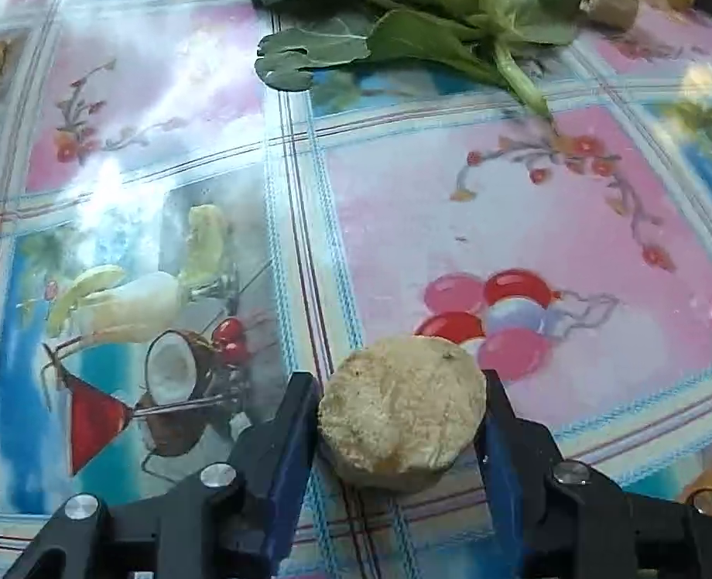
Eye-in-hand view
Prompt: Let me know the depth of the spot at (670, 447).
Response: 11.3 cm

Prompt: For this image, is the spot at (277, 182) less than 10 cm away from the camera? (yes/no)
Response: no

Prompt: Verify: the spot at (566, 550) has smaller depth from the camera than the spot at (452, 532). (yes/no)
Response: yes

Prompt: What distance separates the spot at (535, 551) from the camera?
Response: 6.5 cm

Prompt: Depth estimate for the spot at (563, 148), please.
Response: 17.2 cm

Prompt: From where this photo was taken, how far away is the spot at (657, 486)?
Response: 10.8 cm

